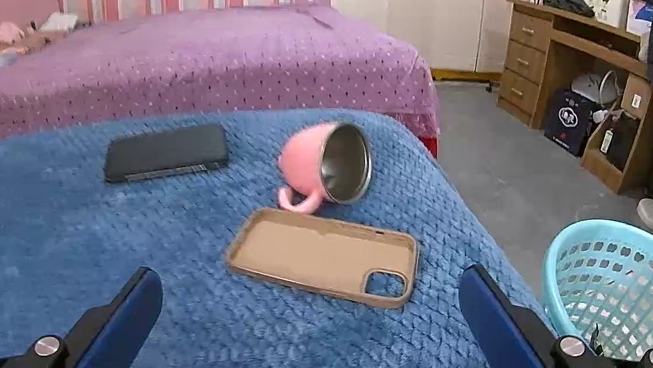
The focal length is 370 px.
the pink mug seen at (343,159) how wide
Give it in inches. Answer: 3.7
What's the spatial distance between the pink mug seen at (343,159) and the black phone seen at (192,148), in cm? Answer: 17.9
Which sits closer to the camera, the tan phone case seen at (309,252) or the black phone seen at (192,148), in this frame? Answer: tan phone case
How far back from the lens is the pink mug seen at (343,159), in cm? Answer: 38.7
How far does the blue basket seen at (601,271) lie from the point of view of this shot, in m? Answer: 0.333
